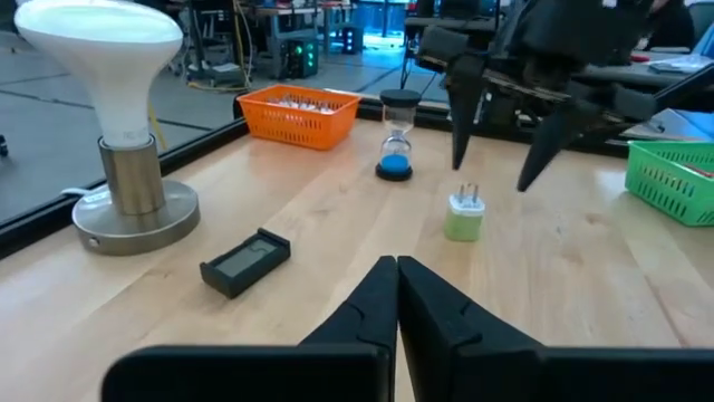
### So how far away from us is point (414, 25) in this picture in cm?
99

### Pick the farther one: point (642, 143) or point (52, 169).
point (52, 169)

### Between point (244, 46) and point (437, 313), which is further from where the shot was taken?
point (244, 46)

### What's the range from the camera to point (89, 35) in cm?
22

